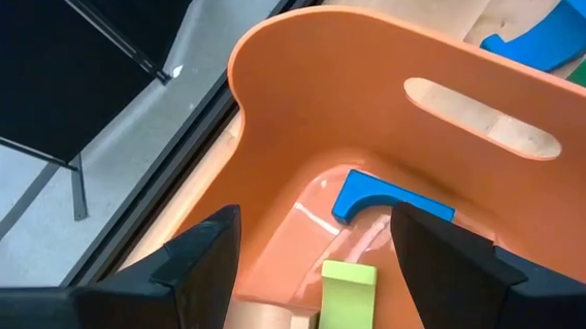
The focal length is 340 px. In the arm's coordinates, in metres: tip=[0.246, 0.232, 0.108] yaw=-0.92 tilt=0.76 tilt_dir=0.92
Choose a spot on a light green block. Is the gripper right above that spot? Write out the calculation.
Light green block: at (349, 277)
Spot straight below the gripper: (343, 258)
Offset right in the image ≈ 0.005 m
Offset up in the image ≈ -0.014 m
Image right, in the arm's axes = (cos(yaw), sin(yaw)) = (cos(-0.92), sin(-0.92)) = (0.606, -0.796)
Image up, in the arm's axes = (-sin(yaw), cos(yaw)) = (0.796, 0.606)
Move = offset right * image right + offset up * image up = 0.005 * (0.606, -0.796) + (-0.014) * (0.796, 0.606) = (-0.008, -0.012) m
Target = tip + move = (0.246, 0.232) + (-0.008, -0.012) = (0.238, 0.220) m
Distance to move = sqrt((-0.008)^2 + (-0.012)^2) = 0.014 m
Lined up (within 0.02 m)? 0.014 < 0.02, so yes
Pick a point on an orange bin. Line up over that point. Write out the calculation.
Orange bin: at (324, 63)
Spot straight below the gripper: (343, 258)
Offset right in the image ≈ 0.005 m (measured parallel to the ground, though from here the point appears left of the landing spot)
Offset up in the image ≈ 0.074 m
Image right, in the arm's axes = (cos(yaw), sin(yaw)) = (cos(-0.92), sin(-0.92)) = (0.606, -0.796)
Image up, in the arm's axes = (-sin(yaw), cos(yaw)) = (0.796, 0.606)
Move = offset right * image right + offset up * image up = 0.005 * (0.606, -0.796) + 0.074 * (0.796, 0.606) = (0.062, 0.041) m
Target = tip + move = (0.246, 0.232) + (0.062, 0.041) = (0.308, 0.273) m
Distance to move = sqrt(0.062^2 + 0.041^2) = 0.074 m
Lined up before moving (within 0.02 m)? 0.074 >= 0.02, so no
